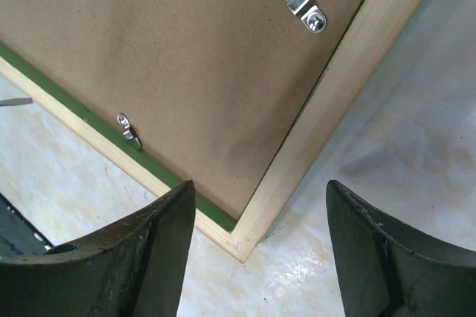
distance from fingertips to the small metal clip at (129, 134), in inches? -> 3.7
